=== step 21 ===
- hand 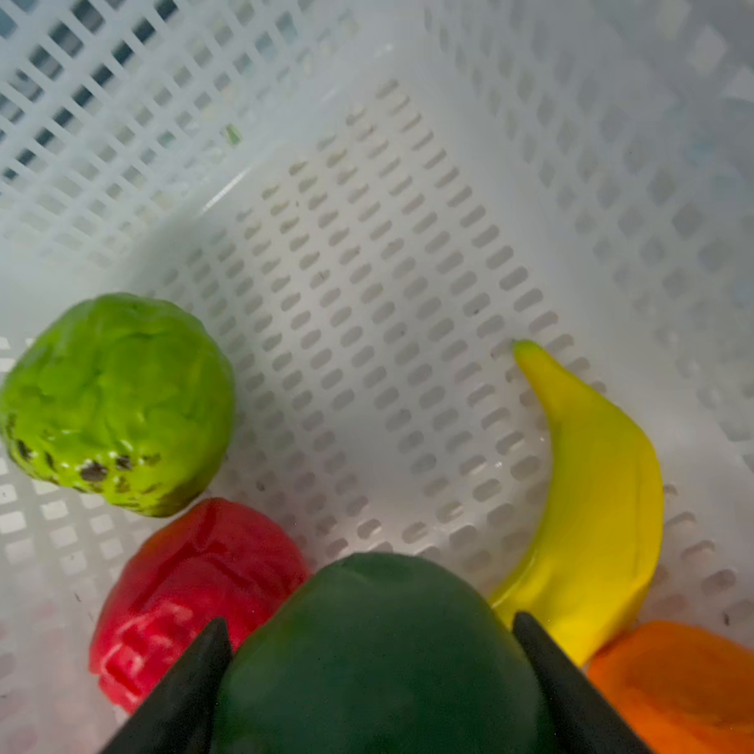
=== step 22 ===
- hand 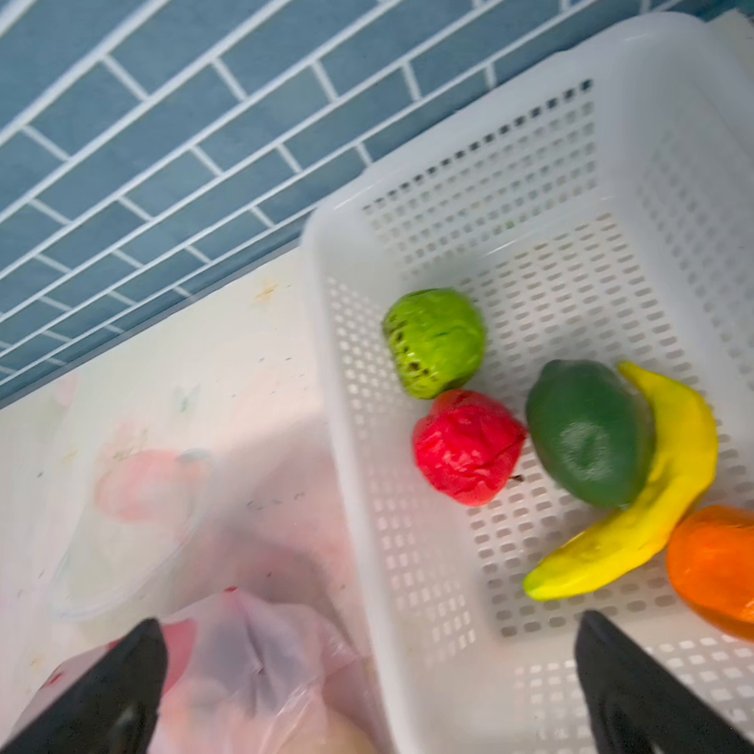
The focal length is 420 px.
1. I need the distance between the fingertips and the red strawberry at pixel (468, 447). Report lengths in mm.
approx. 184 millimeters
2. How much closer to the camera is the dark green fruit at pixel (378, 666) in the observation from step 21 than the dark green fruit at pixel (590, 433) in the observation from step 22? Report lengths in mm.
178 millimeters
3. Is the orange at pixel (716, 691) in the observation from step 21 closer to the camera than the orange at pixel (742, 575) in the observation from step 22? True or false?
true
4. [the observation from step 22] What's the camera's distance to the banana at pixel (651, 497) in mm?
approx. 248 millimeters
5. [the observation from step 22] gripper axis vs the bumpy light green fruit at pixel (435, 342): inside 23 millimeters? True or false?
false
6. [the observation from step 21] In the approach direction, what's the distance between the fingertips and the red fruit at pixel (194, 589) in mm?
approx. 22 millimeters
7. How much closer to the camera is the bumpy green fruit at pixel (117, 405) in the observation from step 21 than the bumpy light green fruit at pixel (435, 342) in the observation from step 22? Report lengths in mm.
156 millimeters
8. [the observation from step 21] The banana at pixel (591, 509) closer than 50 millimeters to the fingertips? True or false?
false
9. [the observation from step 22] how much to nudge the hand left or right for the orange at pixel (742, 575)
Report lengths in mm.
right by 188 millimeters
